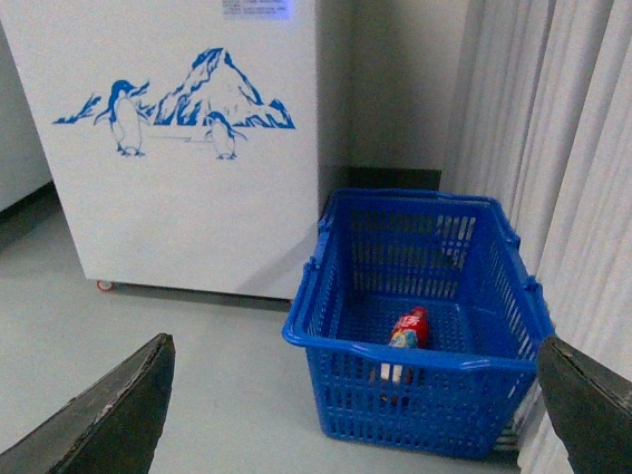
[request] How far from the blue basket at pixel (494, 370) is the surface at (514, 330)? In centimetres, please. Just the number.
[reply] 14.2
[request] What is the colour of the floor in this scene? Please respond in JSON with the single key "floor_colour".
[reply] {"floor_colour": "grey"}
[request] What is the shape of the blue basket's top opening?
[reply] Roughly rectangular
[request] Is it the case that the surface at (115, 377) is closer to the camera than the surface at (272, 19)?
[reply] yep
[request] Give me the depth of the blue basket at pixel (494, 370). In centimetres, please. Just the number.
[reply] 51.0
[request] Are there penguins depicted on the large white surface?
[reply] Yes, there are.
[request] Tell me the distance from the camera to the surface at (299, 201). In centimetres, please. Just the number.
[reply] 79.0
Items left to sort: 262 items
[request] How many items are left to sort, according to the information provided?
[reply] There are 262 items left to sort.
